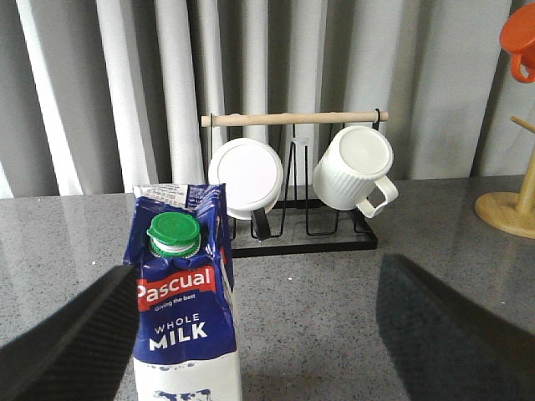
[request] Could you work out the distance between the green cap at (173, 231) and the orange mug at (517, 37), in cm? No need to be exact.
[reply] 49 cm
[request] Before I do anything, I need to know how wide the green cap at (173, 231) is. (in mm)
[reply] 30 mm
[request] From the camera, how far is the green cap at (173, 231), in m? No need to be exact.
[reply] 0.25 m
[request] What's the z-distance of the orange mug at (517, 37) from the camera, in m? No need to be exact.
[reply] 0.51 m
